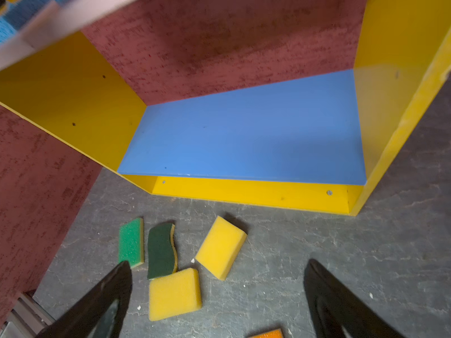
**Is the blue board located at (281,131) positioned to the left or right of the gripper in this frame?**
right

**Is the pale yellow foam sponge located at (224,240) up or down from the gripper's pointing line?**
down

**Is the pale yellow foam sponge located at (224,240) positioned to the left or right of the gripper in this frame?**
right

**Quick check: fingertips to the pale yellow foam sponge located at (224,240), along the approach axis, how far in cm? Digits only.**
22.9

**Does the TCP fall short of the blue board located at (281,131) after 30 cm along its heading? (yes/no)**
no

